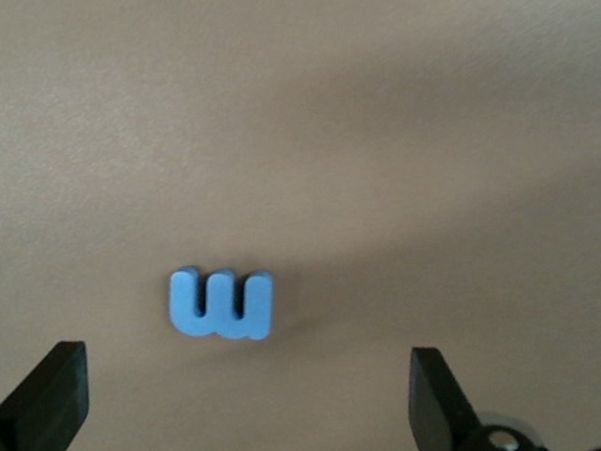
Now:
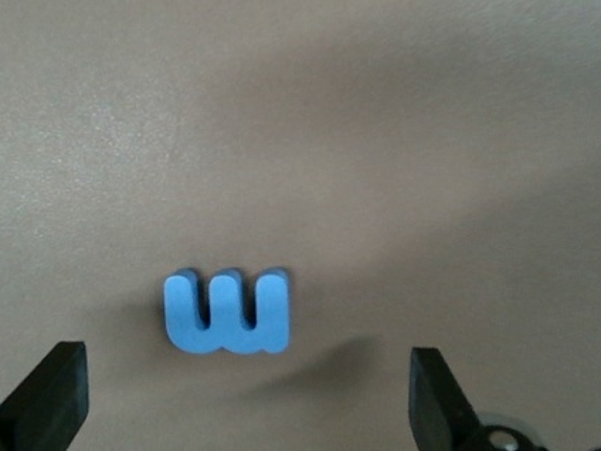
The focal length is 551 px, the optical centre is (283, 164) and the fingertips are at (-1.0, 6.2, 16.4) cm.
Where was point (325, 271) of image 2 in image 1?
[312, 269]
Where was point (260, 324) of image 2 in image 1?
[247, 315]
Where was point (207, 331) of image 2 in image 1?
[203, 318]
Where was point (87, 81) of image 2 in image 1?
[118, 107]
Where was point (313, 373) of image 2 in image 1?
[292, 356]
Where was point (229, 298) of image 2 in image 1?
[223, 292]
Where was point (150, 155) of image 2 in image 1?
[167, 170]
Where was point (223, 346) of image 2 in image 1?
[215, 331]
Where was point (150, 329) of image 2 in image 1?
[156, 313]
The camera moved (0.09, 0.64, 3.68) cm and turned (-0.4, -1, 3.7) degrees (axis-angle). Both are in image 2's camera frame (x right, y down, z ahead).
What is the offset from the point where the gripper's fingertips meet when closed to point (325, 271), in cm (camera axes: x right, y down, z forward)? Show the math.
Match in image 1: (312, 269)
Lens distortion: small
Corrected for the turn = (312, 269) rotated by (0.4, 1, -3.7) degrees = (328, 263)
Parallax in y = 263 − 271 = -8 px, too small to triangulate
Depth by eye ≈ 16.9 cm
Right of the camera = (x − centre x) × depth ÷ focal length = (325 − 283) × 16.9 ÷ 551 = 1.3 cm
Down from the camera = (y − centre y) × depth ÷ focal length = (271 − 164) × 16.9 ÷ 551 = 3.3 cm
From the fingertips = (right, down, depth) − fingertips = (1.3, 3.3, 16.9) − (-1.0, 6.2, 16.4) = (2.3, -2.9, 0.5) cm
Is that point where the fingertips would close? no
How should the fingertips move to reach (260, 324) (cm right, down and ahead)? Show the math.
Match in image 1: (247, 315)
Lens distortion: small
Corrected for the turn = (247, 315) rotated by (0.4, 1, -3.7) degrees = (266, 312)
Parallax in y = 312 − 324 = -12 px
Pixels from centre = 312 − 164 = 148 px
Depth = (focal length × move down − pixels from centre × move ahead) ÷ parallax = (551 × 0.64 − 148 × 3.68) ÷ (-12) = (352.64 − 544.64) ÷ (-12) = -192 ÷ (-12) = 16.0 cm
Right of the camera = (x − centre x) × depth ÷ focal length = (260 − 283) × 16.0 ÷ 551 = -0.7 cm
Down from the camera = (y − centre y) × depth ÷ focal length = (324 − 164) × 16.0 ÷ 551 = 4.6 cm
From the fingertips = (right, down, depth) − fingertips = (-0.7, 4.6, 16.0) − (-1.0, 6.2, 16.4) = (0.3, -1.6, -0.4) cm
Is that point where the fingertips would close? maybe
